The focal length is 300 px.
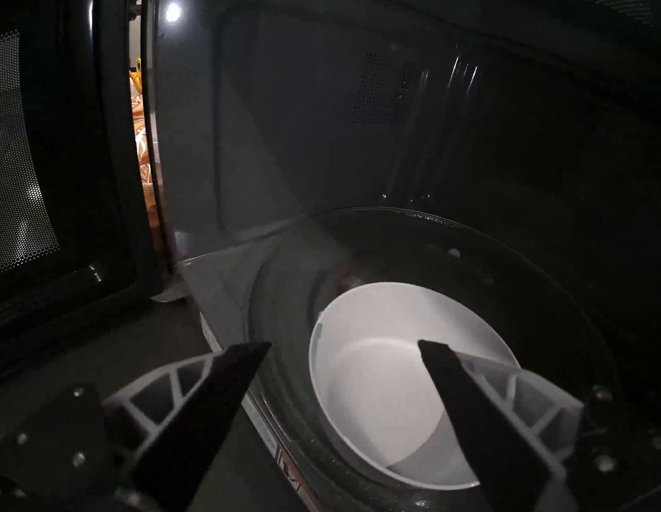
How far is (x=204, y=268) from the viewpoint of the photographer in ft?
0.844

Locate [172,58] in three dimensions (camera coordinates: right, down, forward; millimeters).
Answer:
(-97, -122, 169)

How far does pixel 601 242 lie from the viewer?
0.902 ft

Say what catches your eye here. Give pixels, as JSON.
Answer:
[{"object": "small white bowl", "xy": [379, 372]}, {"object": "glass turntable", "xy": [550, 308]}]

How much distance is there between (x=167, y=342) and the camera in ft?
0.799

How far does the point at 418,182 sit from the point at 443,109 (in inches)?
3.91

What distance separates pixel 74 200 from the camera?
182 mm

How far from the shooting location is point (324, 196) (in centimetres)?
33.0

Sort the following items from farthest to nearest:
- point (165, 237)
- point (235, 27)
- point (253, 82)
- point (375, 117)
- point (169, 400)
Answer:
point (375, 117), point (165, 237), point (253, 82), point (235, 27), point (169, 400)

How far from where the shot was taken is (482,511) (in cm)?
13.1

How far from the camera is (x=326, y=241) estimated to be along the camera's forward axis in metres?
0.306

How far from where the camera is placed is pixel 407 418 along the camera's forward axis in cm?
17.4

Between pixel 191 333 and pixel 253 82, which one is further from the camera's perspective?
pixel 191 333

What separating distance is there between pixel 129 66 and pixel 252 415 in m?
0.230

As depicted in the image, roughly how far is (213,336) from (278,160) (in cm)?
15.7

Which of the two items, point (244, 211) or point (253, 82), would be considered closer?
point (253, 82)

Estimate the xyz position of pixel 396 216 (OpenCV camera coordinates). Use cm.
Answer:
(8.1, -5.0, 37.0)

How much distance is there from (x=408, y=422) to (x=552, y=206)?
0.954 feet
